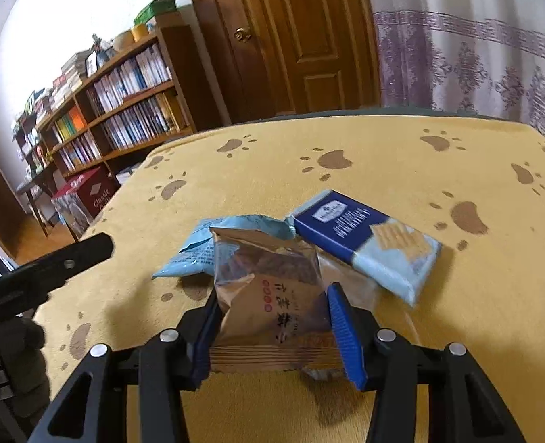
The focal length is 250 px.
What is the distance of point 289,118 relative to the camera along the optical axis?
16.14 inches

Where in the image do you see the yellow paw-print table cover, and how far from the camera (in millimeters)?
[359, 140], 301 millimeters

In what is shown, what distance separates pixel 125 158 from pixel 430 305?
5.606 ft

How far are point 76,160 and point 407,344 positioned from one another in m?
2.220

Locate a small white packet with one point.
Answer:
[319, 372]

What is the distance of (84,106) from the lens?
1.092 metres

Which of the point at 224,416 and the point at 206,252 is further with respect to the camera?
the point at 206,252

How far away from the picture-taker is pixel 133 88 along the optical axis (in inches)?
40.33

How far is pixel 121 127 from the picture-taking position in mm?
1207

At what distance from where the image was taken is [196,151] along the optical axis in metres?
0.402

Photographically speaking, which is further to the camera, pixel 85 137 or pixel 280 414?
pixel 85 137

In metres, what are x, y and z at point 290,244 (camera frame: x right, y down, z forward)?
(0.011, 0.013, 0.143)

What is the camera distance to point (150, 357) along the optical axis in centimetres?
6.1

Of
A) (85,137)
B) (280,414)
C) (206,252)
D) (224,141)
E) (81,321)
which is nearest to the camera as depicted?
(280,414)

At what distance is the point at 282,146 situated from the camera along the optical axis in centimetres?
33.4

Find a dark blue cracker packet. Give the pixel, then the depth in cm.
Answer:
(367, 237), 17.1 cm

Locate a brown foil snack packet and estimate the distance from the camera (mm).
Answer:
[270,289], 109 mm

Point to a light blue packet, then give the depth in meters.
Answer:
(198, 253), 0.178 meters

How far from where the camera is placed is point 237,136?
400mm

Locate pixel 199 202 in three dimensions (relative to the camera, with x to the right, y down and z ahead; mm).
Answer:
(-87, -23, 287)

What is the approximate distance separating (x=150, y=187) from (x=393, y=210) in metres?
0.341

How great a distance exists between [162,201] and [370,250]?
0.271m
